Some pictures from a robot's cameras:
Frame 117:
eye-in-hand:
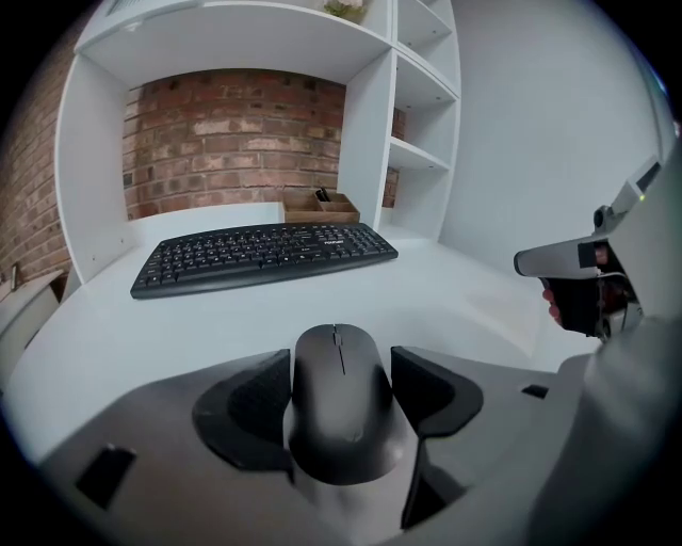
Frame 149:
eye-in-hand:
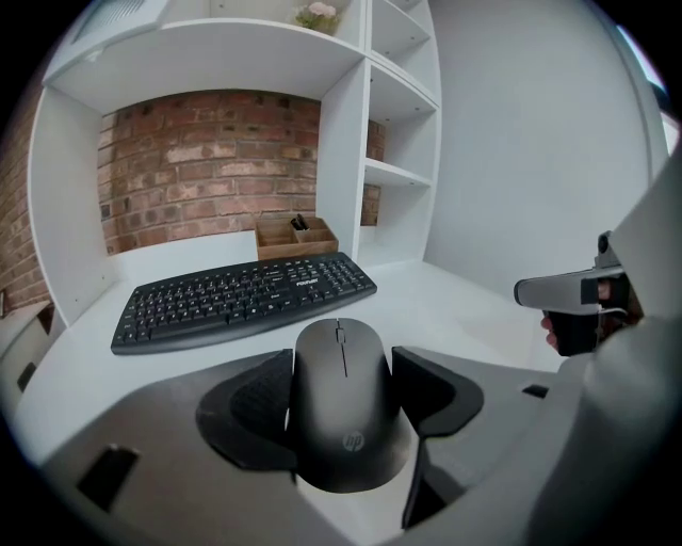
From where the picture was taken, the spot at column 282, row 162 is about 18.1in away.
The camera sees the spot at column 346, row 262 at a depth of 13.7in.
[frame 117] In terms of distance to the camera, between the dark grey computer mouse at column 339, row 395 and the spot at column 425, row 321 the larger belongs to the spot at column 425, row 321.
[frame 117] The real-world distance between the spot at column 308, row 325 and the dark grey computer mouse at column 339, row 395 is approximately 3.8in.
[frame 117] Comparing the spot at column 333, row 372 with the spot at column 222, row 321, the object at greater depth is the spot at column 222, row 321.
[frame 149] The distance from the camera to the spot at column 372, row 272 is 15.6in.
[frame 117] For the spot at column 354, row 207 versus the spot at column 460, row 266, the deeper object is the spot at column 354, row 207.
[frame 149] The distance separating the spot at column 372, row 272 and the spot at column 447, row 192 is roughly 24.8in.
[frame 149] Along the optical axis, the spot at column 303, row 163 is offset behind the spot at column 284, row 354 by 16.3in.
